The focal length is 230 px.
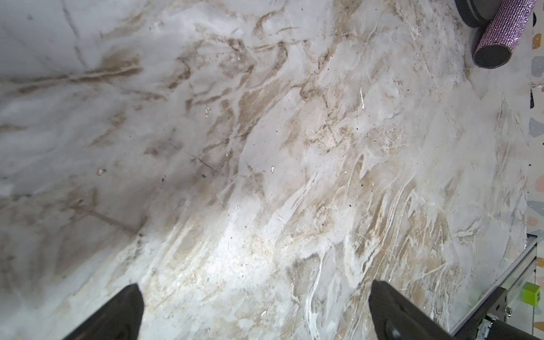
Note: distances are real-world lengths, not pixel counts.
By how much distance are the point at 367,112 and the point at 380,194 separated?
77 millimetres

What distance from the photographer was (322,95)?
0.620 feet

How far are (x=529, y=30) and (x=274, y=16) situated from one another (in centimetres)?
54.2

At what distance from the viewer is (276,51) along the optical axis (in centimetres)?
16.3

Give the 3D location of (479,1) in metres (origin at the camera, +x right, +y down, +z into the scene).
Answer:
(0.245, -0.188, 0.291)

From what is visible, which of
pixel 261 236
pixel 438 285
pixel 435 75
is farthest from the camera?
pixel 438 285

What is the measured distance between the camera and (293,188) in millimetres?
179

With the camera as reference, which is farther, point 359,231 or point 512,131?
point 512,131

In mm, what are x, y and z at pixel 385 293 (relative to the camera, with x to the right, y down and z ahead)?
(41, 42, 88)

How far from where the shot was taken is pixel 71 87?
10.3 cm

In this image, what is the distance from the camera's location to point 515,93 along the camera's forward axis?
0.421 metres

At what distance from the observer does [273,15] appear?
16.0 cm

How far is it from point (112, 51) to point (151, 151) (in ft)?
0.165

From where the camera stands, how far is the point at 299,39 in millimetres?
172

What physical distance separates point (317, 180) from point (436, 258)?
229 millimetres

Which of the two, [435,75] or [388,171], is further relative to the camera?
[435,75]

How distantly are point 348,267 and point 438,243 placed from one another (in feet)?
0.546

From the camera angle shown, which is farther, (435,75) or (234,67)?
(435,75)

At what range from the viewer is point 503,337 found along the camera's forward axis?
1.181 feet

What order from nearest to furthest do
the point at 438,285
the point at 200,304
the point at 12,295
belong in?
the point at 12,295, the point at 200,304, the point at 438,285

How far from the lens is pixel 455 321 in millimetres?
350

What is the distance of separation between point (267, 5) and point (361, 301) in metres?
0.254

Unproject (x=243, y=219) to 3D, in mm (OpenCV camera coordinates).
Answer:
(-20, 32, 158)
